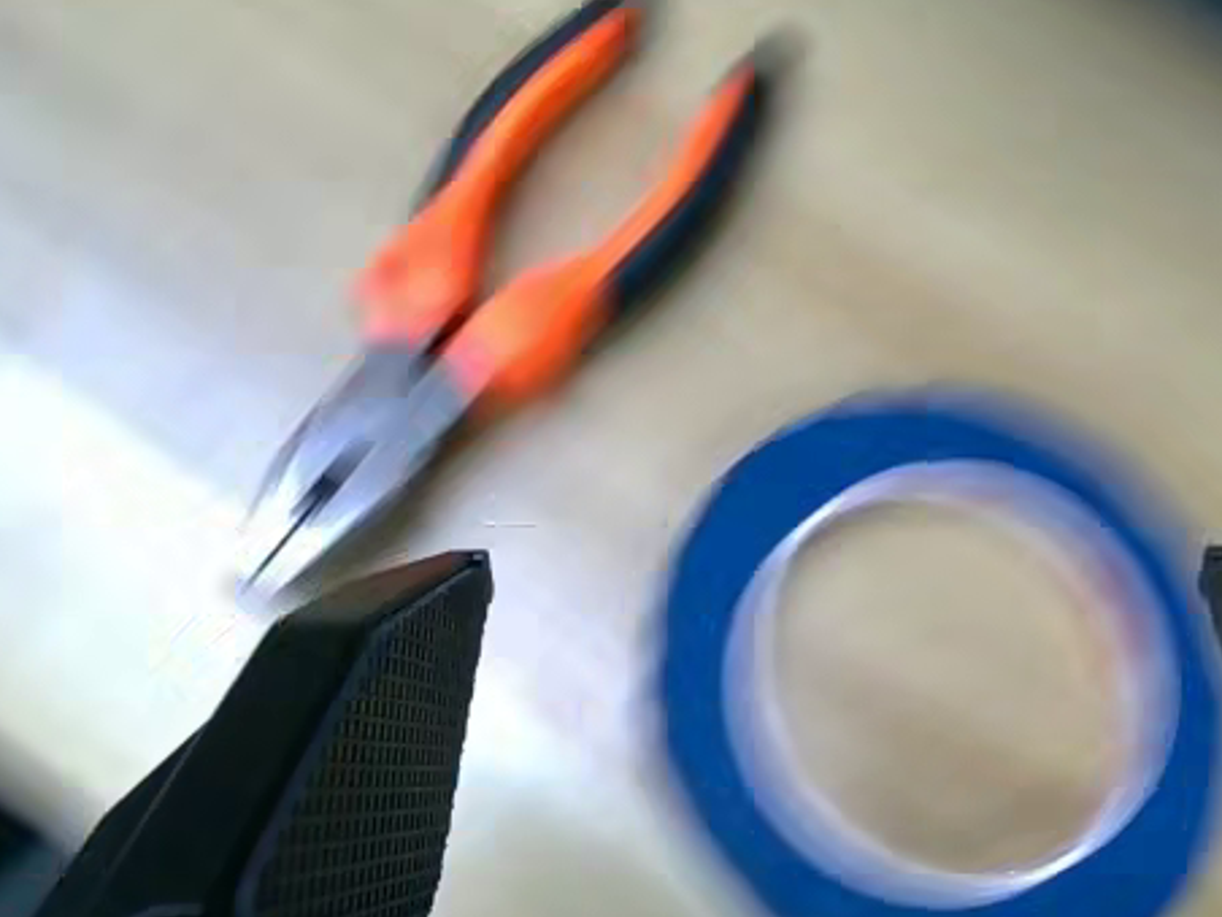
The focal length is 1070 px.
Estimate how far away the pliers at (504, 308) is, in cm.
20.3
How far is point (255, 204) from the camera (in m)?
0.21
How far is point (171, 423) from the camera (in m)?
0.20
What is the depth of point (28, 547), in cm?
18.6
